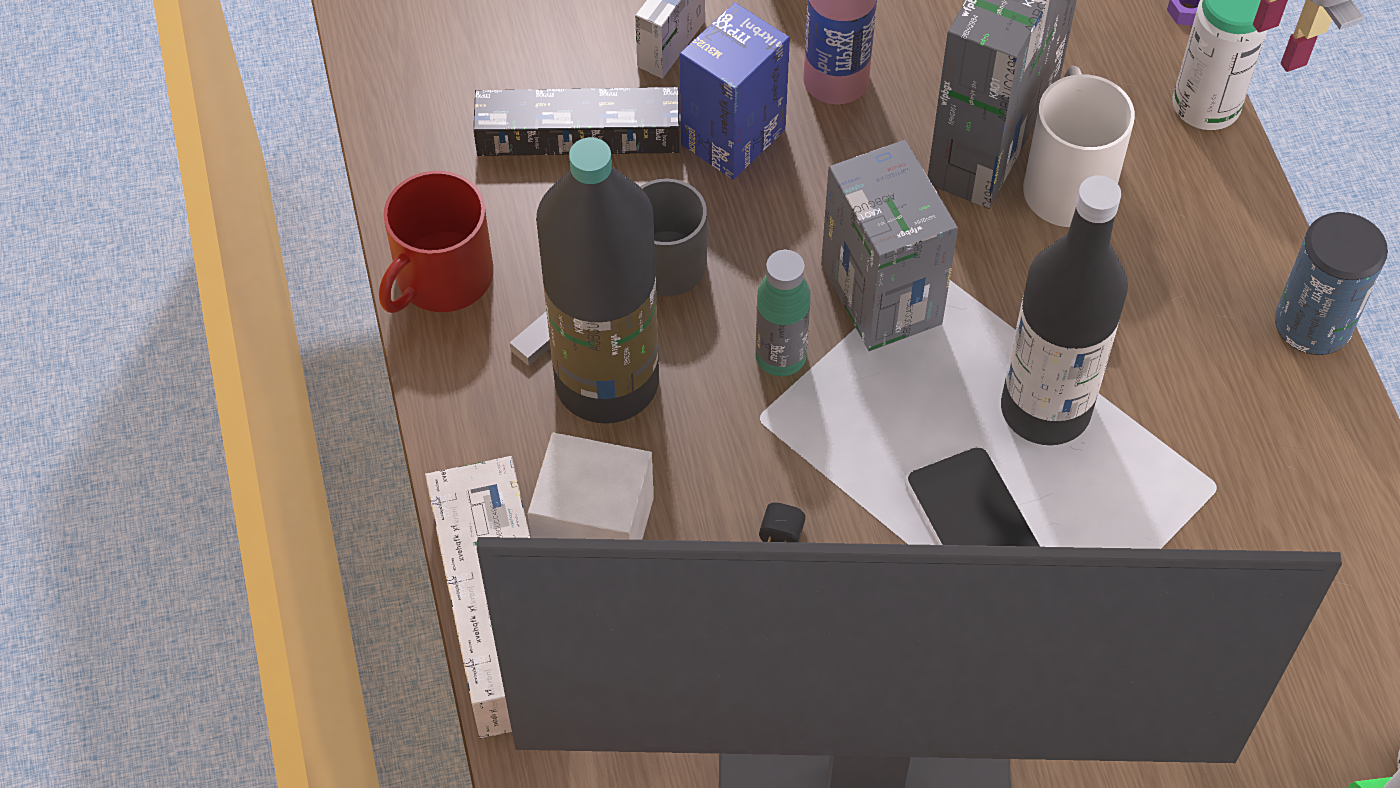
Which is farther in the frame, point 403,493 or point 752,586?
point 403,493

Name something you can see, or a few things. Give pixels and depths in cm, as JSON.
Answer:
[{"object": "box", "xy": [591, 491], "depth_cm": 175.6}]

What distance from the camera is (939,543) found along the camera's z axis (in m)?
1.81

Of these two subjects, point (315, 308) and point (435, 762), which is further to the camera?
point (315, 308)

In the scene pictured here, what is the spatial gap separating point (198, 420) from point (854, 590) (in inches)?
55.32

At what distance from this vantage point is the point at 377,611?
2.48 metres

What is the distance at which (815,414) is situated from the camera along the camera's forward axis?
187.9 centimetres

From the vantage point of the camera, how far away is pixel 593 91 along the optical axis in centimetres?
200.6

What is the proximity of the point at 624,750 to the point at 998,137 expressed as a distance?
0.63 metres

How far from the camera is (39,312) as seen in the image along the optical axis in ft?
8.79

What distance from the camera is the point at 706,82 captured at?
1916 mm

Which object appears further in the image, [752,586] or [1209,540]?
[1209,540]

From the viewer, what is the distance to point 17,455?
8.459 ft

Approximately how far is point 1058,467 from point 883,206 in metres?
0.26

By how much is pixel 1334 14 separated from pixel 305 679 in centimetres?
87.9

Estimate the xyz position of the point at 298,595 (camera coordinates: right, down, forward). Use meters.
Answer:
(-0.319, 0.160, 1.797)

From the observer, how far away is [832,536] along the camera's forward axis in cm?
182.2

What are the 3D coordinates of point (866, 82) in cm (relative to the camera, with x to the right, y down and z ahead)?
(15.0, -28.1, 204.4)
